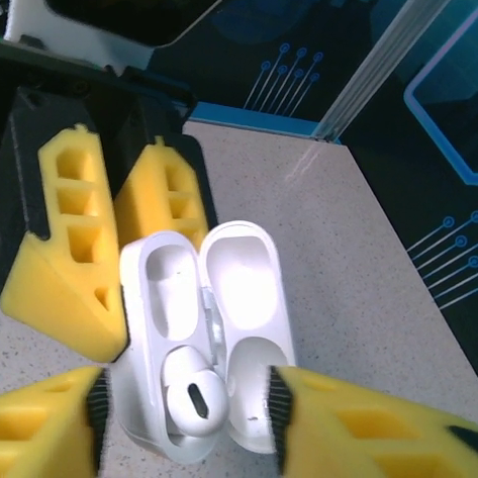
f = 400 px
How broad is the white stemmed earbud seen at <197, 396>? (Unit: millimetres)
15 mm

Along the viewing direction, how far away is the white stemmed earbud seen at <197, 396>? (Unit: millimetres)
95 mm

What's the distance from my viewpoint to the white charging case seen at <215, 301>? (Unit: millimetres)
109 mm

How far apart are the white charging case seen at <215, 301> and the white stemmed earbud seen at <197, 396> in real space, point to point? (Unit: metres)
0.025 m

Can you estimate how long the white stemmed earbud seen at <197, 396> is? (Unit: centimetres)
2.2 cm

